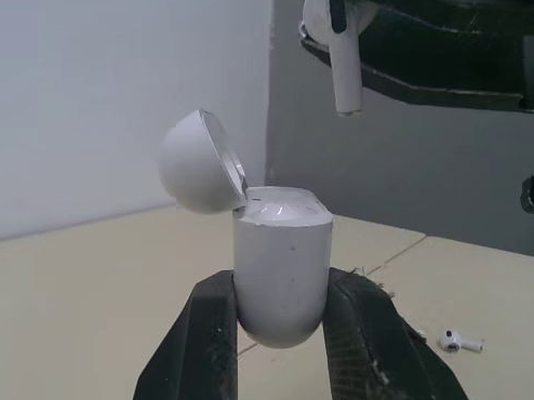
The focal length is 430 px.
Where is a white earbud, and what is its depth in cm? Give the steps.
Pixel: (453, 341)
Endpoints: (441, 337), (478, 352)
Size in pixels = √((478 − 441)² + (352 − 337)²) = 40 px
True size ≈ 3.0 cm
Depth = focal length × true size ÷ size in pixels = 430 × 3.0 ÷ 40 = 32.2 cm
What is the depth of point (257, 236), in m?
0.080
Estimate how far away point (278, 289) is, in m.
0.082
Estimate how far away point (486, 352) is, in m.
0.323
